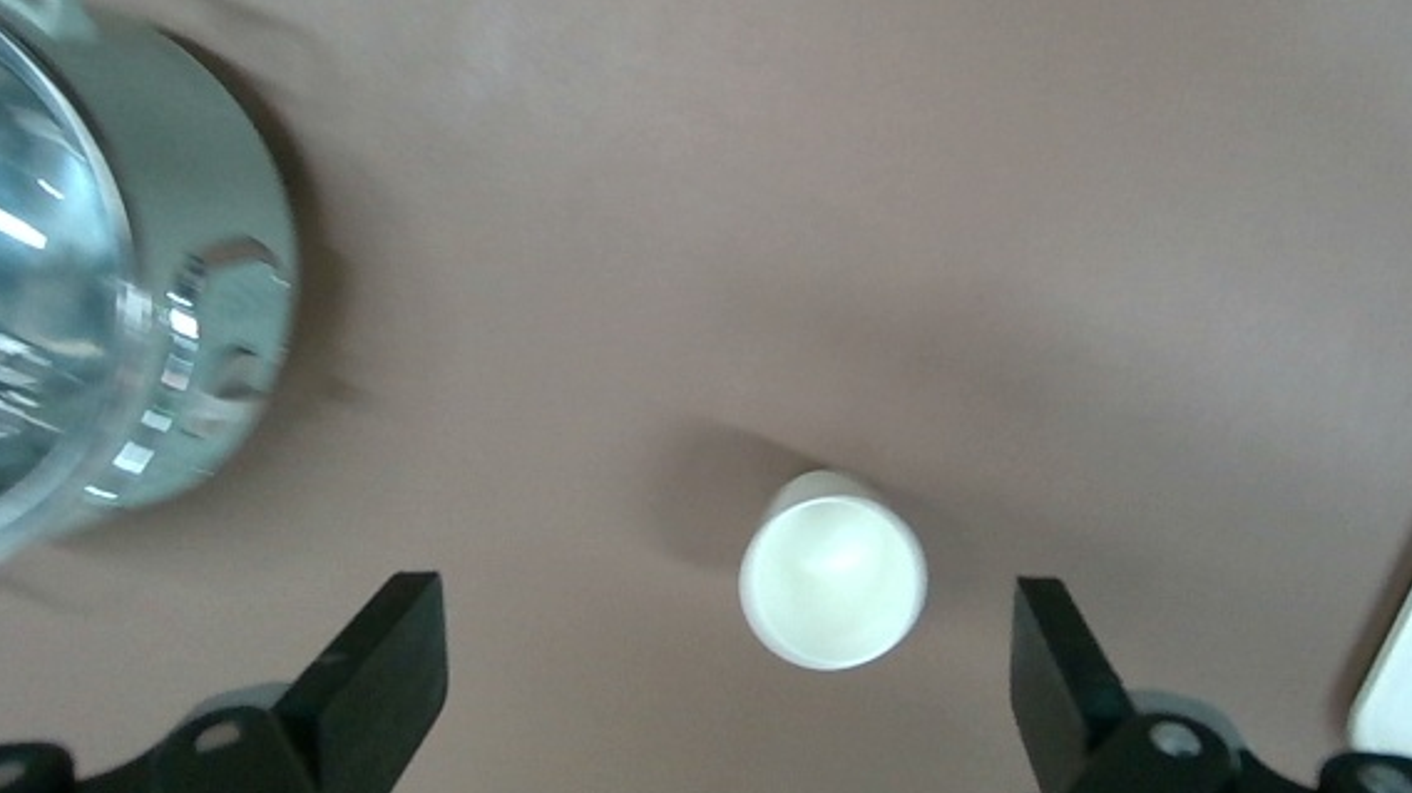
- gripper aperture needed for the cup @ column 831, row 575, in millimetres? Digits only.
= 81
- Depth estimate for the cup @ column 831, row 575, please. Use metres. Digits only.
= 0.432
